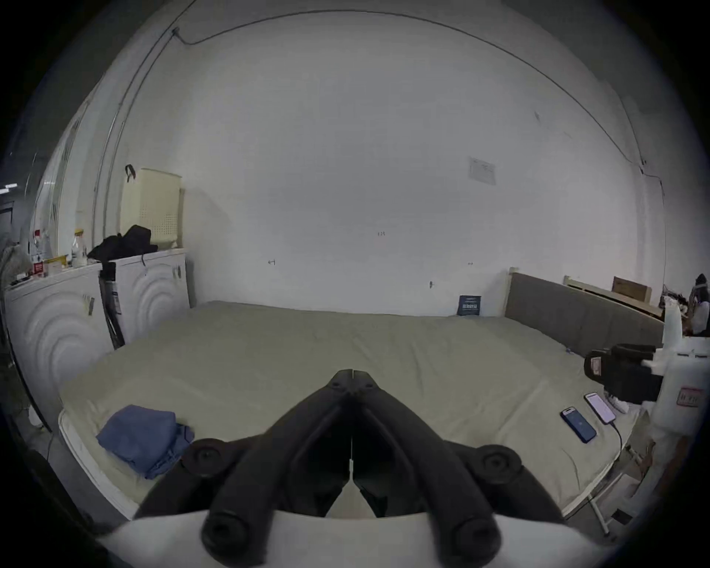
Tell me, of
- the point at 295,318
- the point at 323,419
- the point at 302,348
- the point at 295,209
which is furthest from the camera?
the point at 295,209

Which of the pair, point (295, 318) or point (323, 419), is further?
point (295, 318)

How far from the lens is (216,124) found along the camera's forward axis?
0.975m

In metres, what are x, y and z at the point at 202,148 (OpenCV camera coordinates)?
(-1.076, -0.966, 1.008)

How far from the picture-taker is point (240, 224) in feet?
3.737

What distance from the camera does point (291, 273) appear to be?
1.209m

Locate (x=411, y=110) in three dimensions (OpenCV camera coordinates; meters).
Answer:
(0.360, -1.130, 1.018)

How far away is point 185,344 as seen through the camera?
0.614 metres

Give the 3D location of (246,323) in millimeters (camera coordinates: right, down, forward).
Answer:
(-513, 183, 893)

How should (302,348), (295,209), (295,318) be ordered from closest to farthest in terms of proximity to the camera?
1. (302,348)
2. (295,318)
3. (295,209)

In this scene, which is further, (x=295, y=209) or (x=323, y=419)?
(x=295, y=209)

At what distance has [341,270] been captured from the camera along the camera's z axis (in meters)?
1.216

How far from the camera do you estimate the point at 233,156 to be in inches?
41.15

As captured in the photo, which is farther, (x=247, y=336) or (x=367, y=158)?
(x=367, y=158)

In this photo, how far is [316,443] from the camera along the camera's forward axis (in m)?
0.062

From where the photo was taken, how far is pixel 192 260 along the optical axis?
3.828ft

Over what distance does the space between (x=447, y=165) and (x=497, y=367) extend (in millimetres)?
1166

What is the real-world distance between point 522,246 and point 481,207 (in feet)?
1.526

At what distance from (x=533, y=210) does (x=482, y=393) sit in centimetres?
148.1

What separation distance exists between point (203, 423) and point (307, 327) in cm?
63.4

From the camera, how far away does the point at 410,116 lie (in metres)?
1.029

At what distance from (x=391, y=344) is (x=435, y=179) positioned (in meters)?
0.999

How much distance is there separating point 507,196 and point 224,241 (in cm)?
193.5
